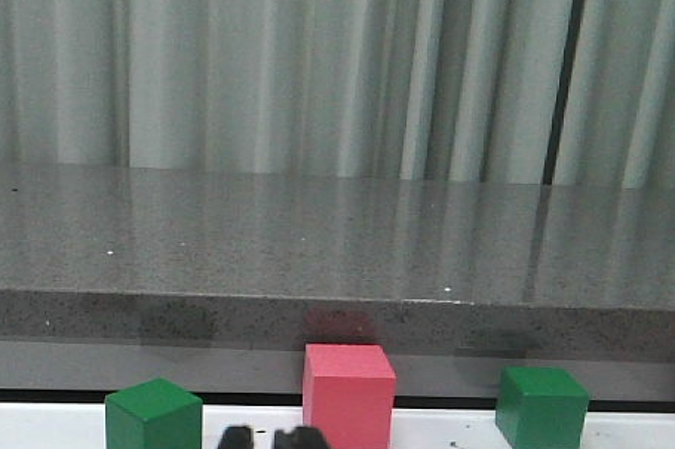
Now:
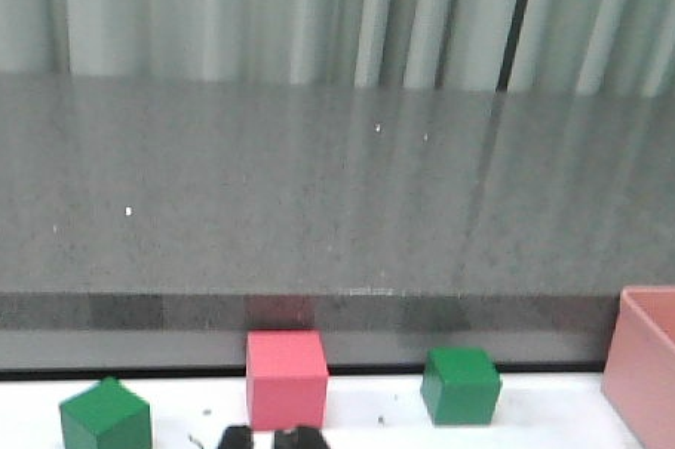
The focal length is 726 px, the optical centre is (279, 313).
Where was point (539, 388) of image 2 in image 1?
[627, 422]
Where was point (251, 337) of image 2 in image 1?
[309, 347]
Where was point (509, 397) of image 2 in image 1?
[595, 430]
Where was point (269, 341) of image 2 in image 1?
[329, 350]
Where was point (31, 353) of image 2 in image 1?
[77, 367]
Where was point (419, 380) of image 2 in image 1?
[492, 412]
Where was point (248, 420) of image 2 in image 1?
hidden
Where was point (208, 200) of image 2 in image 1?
[262, 240]
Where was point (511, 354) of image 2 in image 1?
[592, 384]
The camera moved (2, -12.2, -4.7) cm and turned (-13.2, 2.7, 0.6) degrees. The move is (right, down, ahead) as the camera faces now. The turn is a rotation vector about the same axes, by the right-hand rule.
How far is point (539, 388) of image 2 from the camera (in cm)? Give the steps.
Same point in image 1: (627, 422)
Lens distortion: small
Corrected for the turn = (627, 422) rotated by (13.2, -2.7, -0.6) degrees = (584, 250)
Shift in y = 250 - 388 = -138 px
Pixels from centre = 250 - 313 = -63 px
Depth = (focal length * move down - pixels from centre * move ahead) / shift = (726 * (-12.2) - (-63) * (-4.7)) / (-138) = (-8857.2 - 296.1) / (-138) = -9153.3 / (-138) = 66.3 cm
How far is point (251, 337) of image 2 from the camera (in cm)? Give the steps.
Same point in image 1: (309, 347)
Lens distortion: small
Corrected for the turn = (309, 347) rotated by (13.2, -2.7, -0.6) degrees = (274, 178)
Shift in y = 178 - 337 = -159 px
Pixels from centre = 178 - 313 = -135 px
Depth = (focal length * move down - pixels from centre * move ahead) / shift = (726 * (-12.2) - (-135) * (-4.7)) / (-159) = (-8857.2 - 634.5) / (-159) = -9491.7 / (-159) = 59.7 cm
